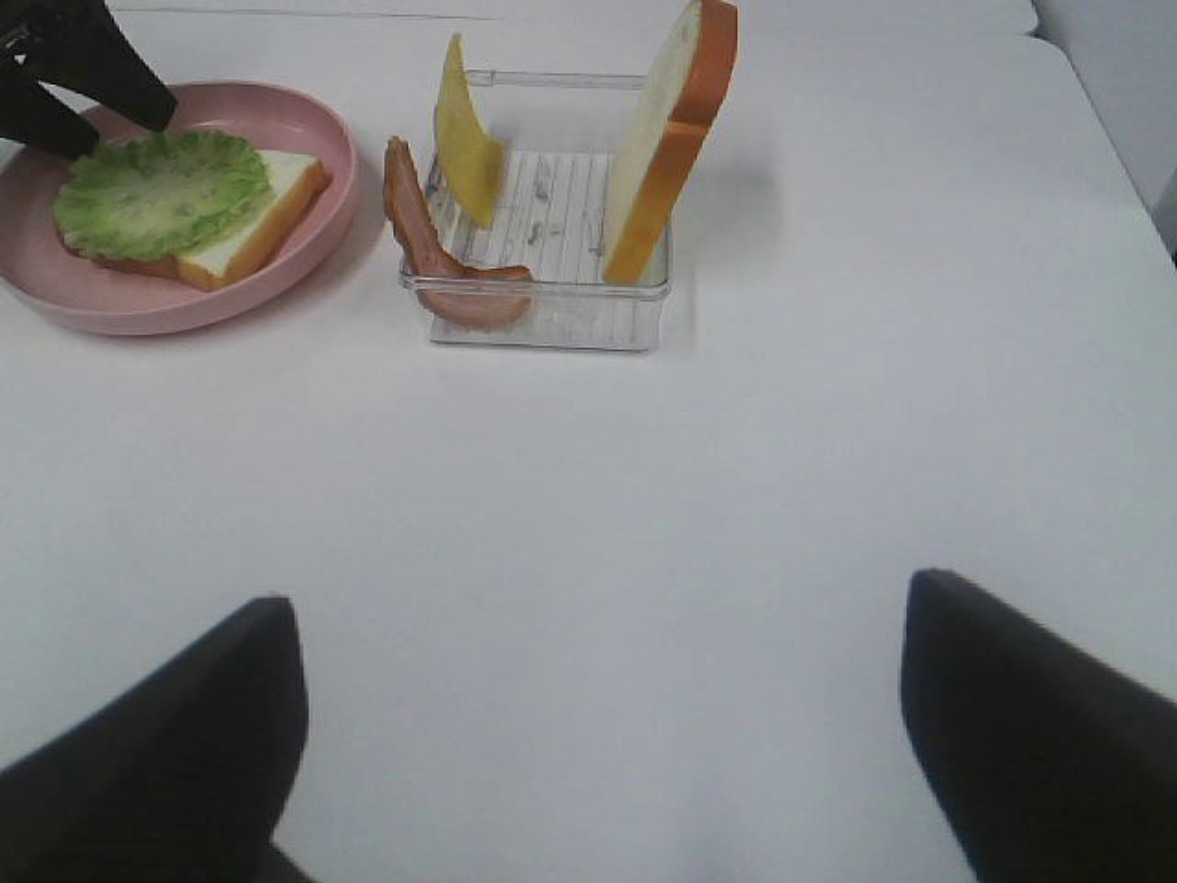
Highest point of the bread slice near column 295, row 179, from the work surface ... 2.4cm
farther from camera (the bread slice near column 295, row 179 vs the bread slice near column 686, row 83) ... The bread slice near column 295, row 179
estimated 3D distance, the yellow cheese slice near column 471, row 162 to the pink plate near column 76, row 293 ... 22.5cm
